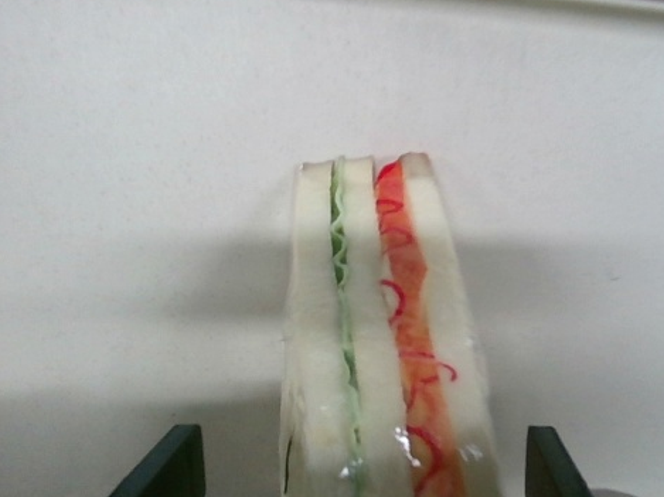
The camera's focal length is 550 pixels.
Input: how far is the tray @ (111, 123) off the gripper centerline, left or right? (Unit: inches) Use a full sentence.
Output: The side offset from the fingertips to the tray @ (111, 123) works out to 3.5 in to the left.
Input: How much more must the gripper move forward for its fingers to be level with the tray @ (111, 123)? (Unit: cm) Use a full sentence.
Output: In the gripper's forward direction, the gap from the tips to the tray @ (111, 123) measures 3.6 cm.
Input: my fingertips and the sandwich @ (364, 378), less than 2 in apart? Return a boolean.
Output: True
